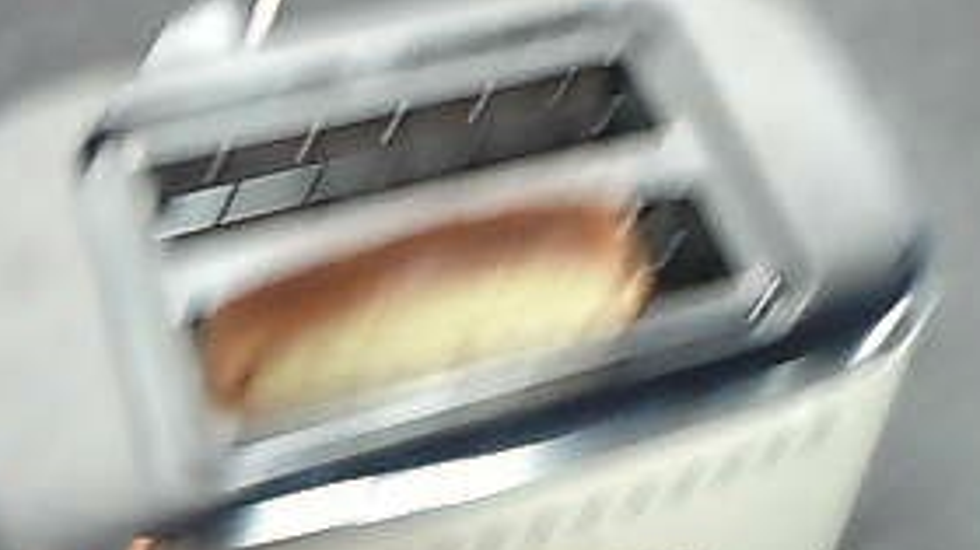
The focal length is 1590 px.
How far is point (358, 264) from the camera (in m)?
0.371
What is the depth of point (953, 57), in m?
0.703
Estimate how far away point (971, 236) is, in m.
0.649
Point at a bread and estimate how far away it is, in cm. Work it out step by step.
Location: (540, 275)
Edges: (203, 355), (642, 251)
Apparent span = √((642 - 203)² + (355 - 251)²) = 451 px
Physical span ≈ 11.1 cm
Distance = focal length × physical span / apparent span = 1590 × 11.1 / 451 = 39.1 cm
